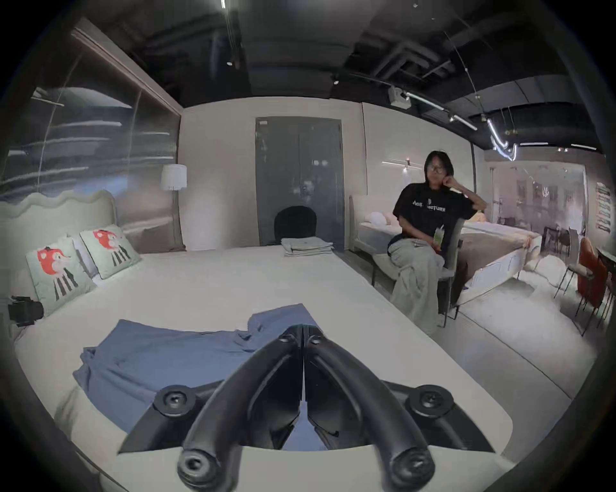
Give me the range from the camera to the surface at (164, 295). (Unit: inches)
22 inches
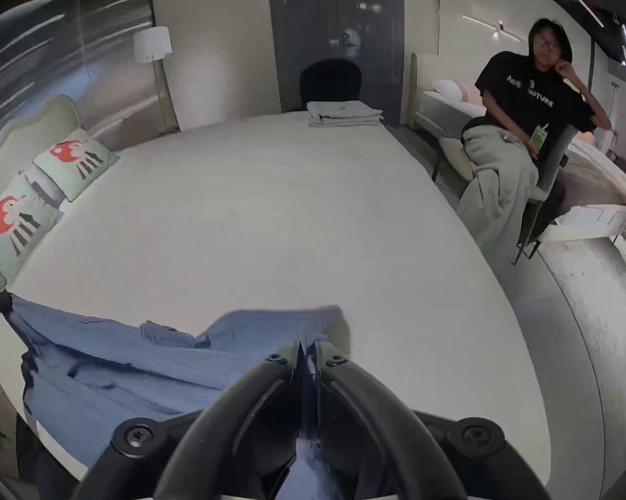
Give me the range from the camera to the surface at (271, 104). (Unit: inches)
92 inches
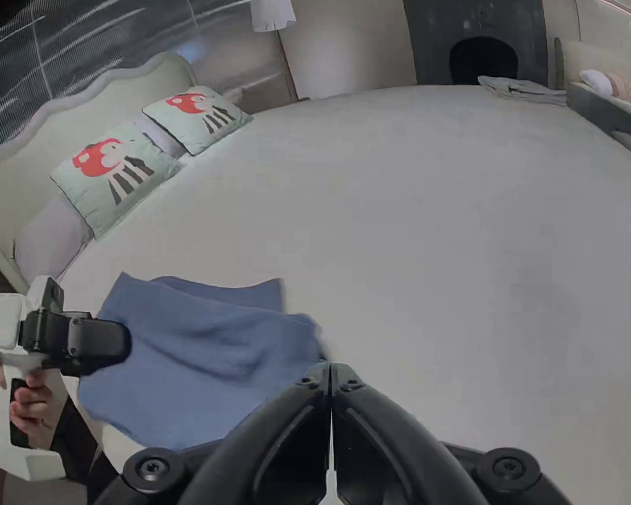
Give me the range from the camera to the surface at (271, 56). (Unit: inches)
84 inches
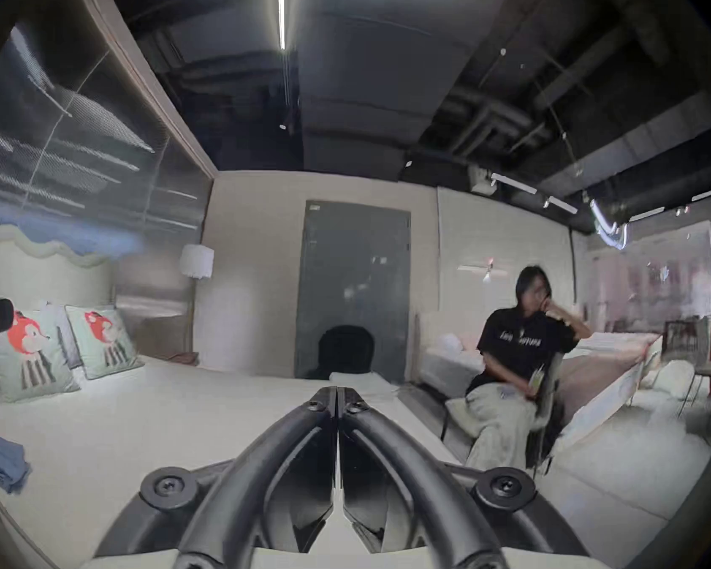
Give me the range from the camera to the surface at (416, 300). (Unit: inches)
125 inches
